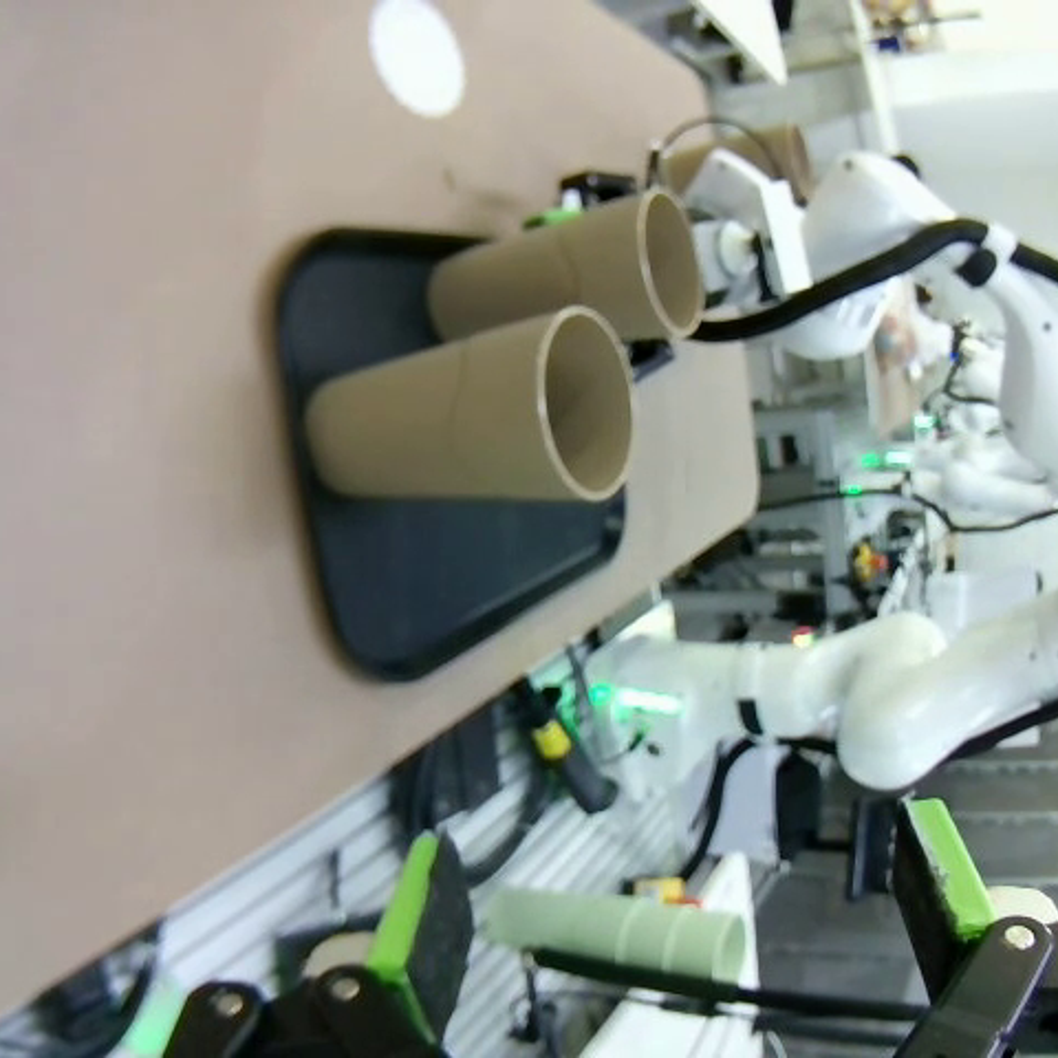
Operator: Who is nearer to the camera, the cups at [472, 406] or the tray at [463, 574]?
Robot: The cups.
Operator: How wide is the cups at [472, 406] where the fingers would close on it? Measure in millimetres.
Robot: 74 millimetres.
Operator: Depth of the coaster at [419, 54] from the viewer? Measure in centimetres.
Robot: 47.2 centimetres.
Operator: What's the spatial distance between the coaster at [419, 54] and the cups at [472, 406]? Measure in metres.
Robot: 0.320 metres.
